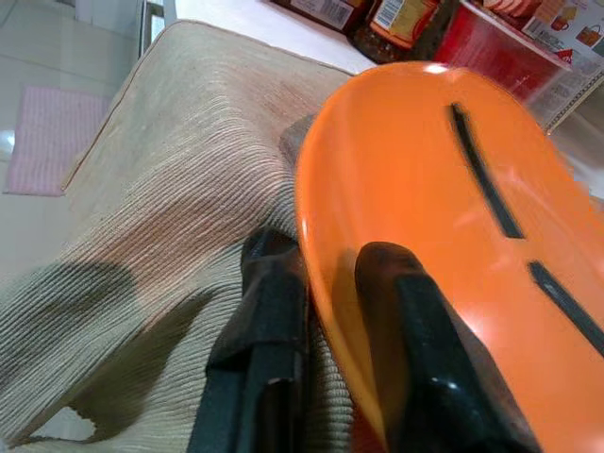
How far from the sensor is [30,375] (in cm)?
10.2

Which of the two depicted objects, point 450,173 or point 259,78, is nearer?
point 450,173

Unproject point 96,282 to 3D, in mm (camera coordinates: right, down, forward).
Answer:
(-58, 16, 106)

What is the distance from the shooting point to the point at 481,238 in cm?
16.4

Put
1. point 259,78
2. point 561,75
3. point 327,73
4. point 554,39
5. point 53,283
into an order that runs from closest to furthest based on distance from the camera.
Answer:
point 53,283 → point 259,78 → point 327,73 → point 561,75 → point 554,39

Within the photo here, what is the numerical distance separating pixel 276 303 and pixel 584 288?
0.558 feet

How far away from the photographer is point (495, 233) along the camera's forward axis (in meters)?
0.17

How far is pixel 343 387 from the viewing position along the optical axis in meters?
0.08

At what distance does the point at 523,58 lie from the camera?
1.108 ft

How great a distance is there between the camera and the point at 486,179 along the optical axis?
185 millimetres

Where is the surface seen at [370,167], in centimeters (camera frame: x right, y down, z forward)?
(2.4, -2.1, 13.7)

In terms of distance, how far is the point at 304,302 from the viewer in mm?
73

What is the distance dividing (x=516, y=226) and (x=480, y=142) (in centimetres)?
4.6

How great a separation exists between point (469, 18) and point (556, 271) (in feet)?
0.92

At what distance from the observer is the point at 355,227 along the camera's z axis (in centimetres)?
11.8

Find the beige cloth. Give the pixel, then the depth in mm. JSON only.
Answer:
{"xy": [160, 189], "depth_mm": 115}

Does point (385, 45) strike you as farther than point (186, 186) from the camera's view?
Yes
